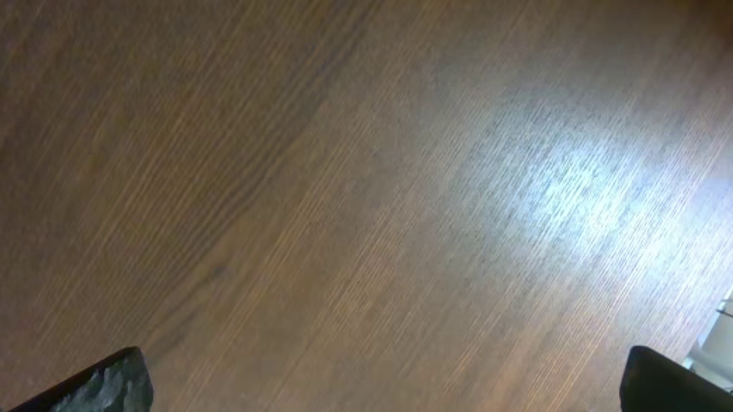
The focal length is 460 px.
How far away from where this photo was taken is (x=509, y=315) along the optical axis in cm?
33.7

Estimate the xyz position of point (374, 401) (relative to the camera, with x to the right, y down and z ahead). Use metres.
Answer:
(0.006, 0.140, 0.328)

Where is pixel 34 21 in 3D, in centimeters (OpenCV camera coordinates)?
(-17.4, -9.7, 24.6)

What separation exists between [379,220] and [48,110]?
7.80 inches

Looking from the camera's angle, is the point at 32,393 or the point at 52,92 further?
the point at 32,393

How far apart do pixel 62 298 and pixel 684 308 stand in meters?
0.458

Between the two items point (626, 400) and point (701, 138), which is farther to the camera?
point (701, 138)

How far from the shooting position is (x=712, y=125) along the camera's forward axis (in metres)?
0.342

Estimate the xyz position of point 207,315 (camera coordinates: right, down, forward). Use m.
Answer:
(-0.100, 0.069, 0.293)

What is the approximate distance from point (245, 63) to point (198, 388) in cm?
20.7

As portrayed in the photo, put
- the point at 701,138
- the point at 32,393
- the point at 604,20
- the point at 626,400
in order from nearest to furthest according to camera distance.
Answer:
the point at 626,400 < the point at 32,393 < the point at 604,20 < the point at 701,138

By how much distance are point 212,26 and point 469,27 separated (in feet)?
0.517

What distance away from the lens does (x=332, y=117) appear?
0.285 m

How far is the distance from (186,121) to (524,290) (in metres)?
0.258

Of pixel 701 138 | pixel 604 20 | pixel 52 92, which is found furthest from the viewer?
pixel 701 138

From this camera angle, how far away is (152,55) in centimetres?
25.9

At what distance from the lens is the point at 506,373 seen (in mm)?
346

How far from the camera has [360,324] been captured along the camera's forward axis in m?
0.315

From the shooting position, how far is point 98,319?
280mm

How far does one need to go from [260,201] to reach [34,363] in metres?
0.162

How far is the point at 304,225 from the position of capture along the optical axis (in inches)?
11.58

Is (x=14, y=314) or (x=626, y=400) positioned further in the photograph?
(x=14, y=314)

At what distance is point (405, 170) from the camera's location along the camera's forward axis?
0.985 ft
